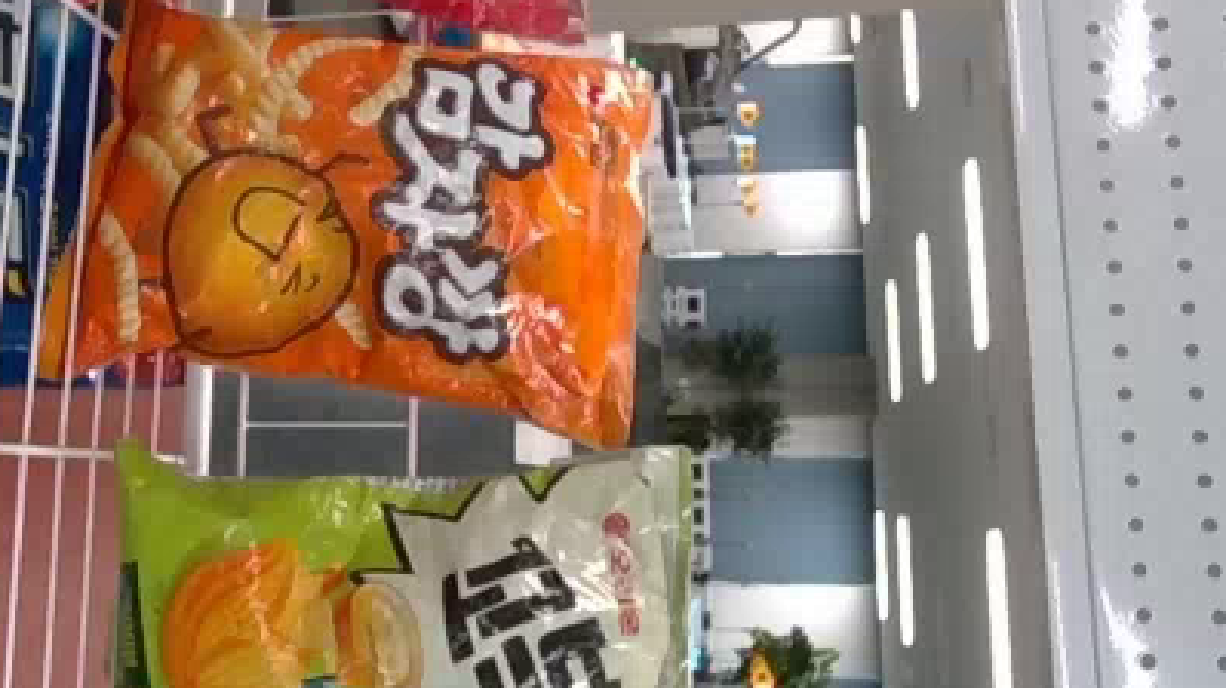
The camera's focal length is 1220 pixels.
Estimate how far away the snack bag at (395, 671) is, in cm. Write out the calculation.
Physical span ≈ 20.9 cm
Edges: (119, 665), (690, 679)
Span in pixels = √((690 - 119)² + (679 - 665)²) = 571 px
Depth = focal length × physical span / span in pixels = 1220 × 20.9 / 571 = 44.7 cm
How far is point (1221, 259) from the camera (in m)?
0.439
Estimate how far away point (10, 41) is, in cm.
46.9
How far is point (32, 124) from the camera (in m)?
0.475
